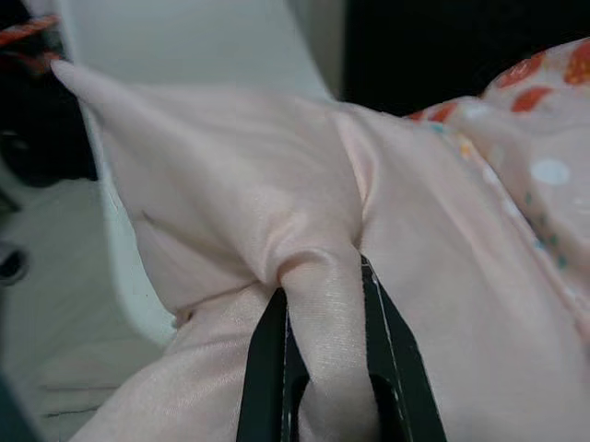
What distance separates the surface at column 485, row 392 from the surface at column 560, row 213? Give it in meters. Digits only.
0.107
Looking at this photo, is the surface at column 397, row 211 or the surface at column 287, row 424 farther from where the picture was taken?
surface at column 397, row 211
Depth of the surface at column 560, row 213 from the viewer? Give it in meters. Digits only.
0.171
